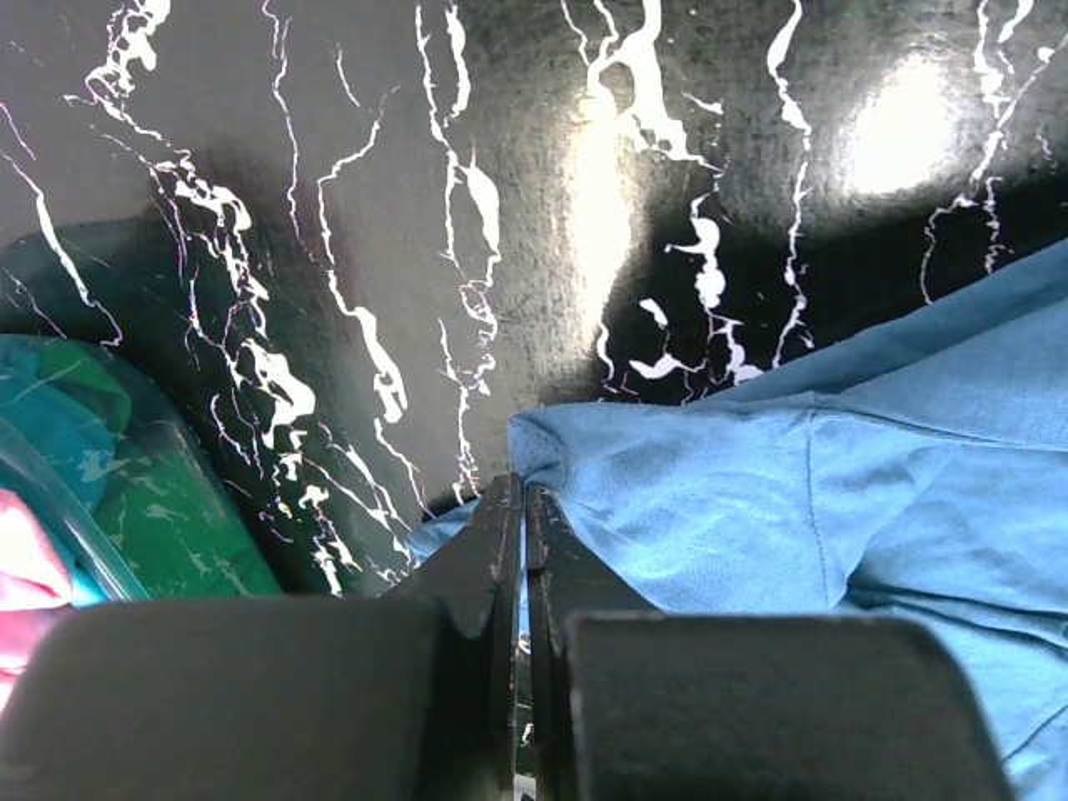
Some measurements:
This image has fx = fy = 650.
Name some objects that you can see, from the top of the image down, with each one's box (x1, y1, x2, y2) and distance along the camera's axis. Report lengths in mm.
1. clear plastic container: [0, 335, 280, 599], 270 mm
2. pink cloth: [0, 489, 73, 709], 225 mm

